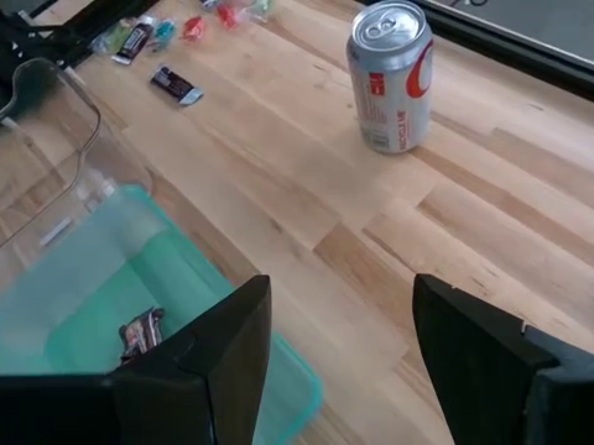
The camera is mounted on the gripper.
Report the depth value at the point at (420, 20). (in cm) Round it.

About 29 centimeters.

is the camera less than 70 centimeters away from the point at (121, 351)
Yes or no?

Yes.

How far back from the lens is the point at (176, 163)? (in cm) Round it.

The point at (176, 163) sits about 45 centimeters away.

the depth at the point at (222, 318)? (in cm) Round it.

It's 8 centimeters away.

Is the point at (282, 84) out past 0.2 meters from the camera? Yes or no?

Yes.

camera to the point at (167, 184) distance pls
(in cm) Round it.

About 44 centimeters.

